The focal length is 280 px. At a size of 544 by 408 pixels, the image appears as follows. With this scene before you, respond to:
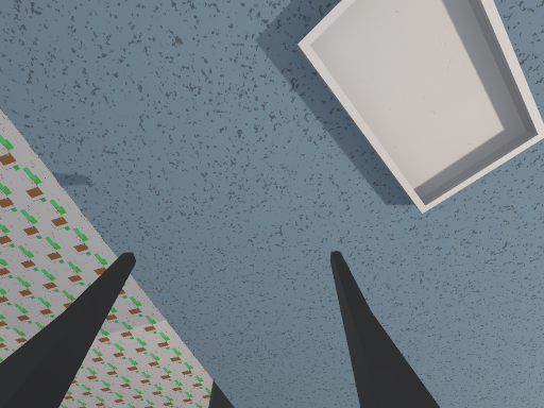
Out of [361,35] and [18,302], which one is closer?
[361,35]

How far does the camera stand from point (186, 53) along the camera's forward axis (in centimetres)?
13.7

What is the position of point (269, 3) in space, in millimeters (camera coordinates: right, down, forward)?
(-1, -92, 128)

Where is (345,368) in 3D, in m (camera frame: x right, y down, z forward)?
(0.071, 0.159, 0.268)

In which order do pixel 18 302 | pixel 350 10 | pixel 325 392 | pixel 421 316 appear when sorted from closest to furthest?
pixel 350 10 < pixel 421 316 < pixel 325 392 < pixel 18 302

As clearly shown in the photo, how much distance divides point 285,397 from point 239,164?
0.265 meters

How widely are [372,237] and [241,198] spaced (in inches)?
3.72

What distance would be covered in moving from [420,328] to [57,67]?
0.312 metres

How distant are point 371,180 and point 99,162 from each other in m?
0.165

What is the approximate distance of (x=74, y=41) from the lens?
0.135 meters

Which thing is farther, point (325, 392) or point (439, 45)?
point (325, 392)

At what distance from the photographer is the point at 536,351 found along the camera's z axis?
256 millimetres

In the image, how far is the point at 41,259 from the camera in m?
1.328

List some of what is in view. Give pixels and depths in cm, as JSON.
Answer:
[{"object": "tray", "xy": [427, 88], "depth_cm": 14.3}]

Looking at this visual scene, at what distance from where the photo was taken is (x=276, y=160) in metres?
0.165

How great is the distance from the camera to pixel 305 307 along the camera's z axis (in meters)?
0.226

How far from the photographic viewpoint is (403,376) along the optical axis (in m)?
0.063

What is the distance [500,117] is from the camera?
0.150 m
